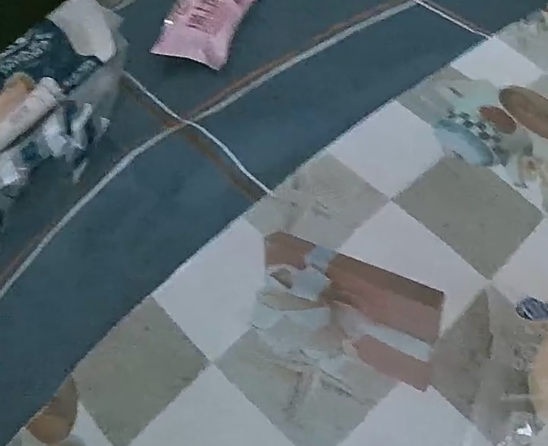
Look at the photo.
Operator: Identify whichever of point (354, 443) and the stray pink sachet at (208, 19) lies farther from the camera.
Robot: stray pink sachet at (208, 19)
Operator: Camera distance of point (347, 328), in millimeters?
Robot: 207
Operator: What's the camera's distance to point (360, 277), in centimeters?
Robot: 22.0
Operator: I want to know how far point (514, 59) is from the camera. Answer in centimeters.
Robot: 30.7
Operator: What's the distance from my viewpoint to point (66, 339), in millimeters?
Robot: 219
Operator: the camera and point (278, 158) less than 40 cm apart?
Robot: Yes
